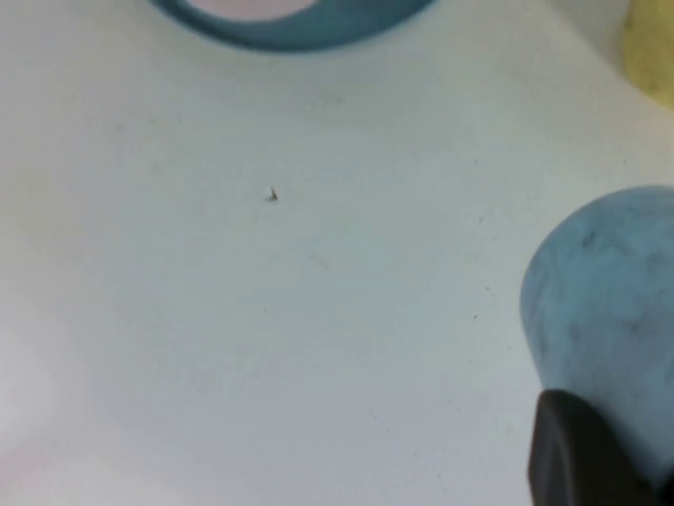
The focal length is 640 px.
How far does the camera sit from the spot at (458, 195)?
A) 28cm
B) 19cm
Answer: A) 28cm
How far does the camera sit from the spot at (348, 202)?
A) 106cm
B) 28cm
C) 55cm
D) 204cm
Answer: B) 28cm
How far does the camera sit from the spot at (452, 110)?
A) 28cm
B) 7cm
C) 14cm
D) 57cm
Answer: A) 28cm
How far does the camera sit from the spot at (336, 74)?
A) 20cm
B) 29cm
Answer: B) 29cm
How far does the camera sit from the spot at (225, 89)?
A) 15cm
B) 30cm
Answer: B) 30cm
